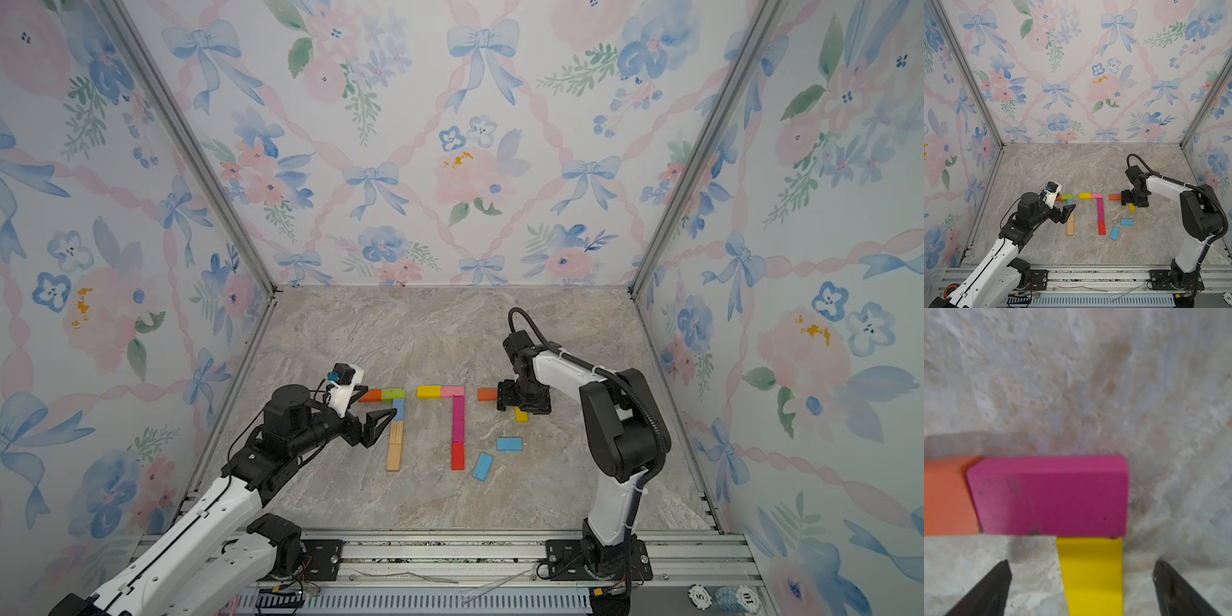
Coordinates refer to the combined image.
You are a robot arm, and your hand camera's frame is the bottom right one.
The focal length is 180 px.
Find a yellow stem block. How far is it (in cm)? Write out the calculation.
Pixel: (1092, 580)
Endpoints: (1063, 584), (1123, 583)
Span in the image = sqrt((1123 - 1063)^2 + (584 - 583)^2) = 60 px
True span: about 3.1 cm
Distance = focal length * true span / span in the image = 180 * 3.1 / 60 = 9.3 cm
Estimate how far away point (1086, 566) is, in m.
0.090
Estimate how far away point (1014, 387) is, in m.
0.073
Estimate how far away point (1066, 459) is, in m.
0.076
